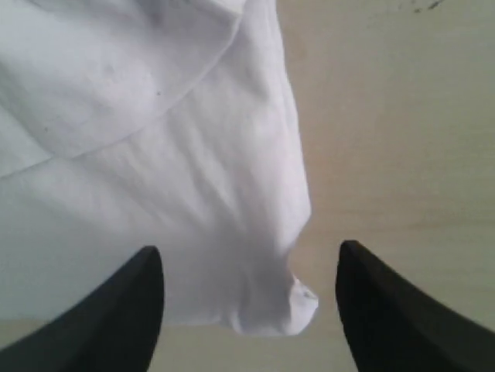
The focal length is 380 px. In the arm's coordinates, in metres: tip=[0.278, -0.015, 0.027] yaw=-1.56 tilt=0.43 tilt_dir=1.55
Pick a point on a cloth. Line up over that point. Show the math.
Cloth: pixel (150, 132)
Where the gripper would land: (279, 237)
Offset right in the image ≈ -0.051 m
Offset up in the image ≈ 0.037 m
Image right, in the arm's axes = (cos(yaw), sin(yaw)) = (cos(-1.56), sin(-1.56)) = (0.011, -1.000)
Image up, in the arm's axes = (-sin(yaw), cos(yaw)) = (1.000, 0.011)
Move = offset right * image right + offset up * image up = -0.051 * (0.011, -1.000) + 0.037 * (1.000, 0.011) = (0.036, 0.051) m
Target = tip + move = (0.278, -0.015) + (0.036, 0.051) = (0.314, 0.036) m
Distance to move = sqrt(0.036^2 + 0.051^2) = 0.062 m
Lined up before moving (within 0.02 m)? 0.062 >= 0.02, so no
